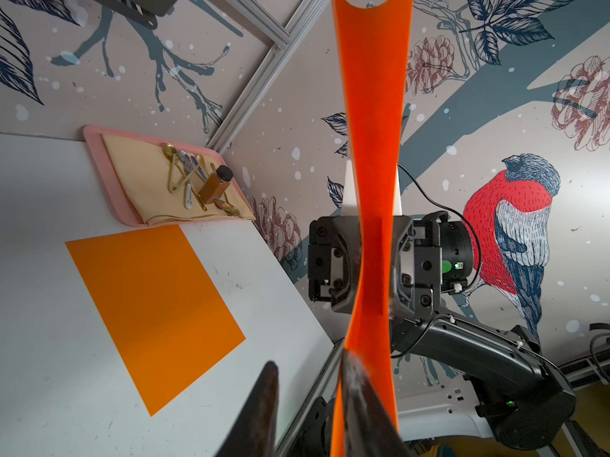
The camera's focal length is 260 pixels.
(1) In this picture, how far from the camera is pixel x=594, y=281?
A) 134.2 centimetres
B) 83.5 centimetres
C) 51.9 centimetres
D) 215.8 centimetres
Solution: C
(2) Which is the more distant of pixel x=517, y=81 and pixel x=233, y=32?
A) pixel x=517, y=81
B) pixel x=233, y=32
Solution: B
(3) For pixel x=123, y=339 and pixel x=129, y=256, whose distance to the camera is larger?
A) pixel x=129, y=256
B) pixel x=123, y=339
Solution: A
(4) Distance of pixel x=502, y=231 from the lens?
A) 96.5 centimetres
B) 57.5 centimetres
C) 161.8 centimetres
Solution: B
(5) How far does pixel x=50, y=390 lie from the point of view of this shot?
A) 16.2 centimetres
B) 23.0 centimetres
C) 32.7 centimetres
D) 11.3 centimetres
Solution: C
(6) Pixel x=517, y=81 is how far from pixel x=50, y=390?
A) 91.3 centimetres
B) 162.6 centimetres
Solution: A
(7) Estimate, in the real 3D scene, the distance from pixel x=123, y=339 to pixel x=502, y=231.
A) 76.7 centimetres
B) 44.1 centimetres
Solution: A
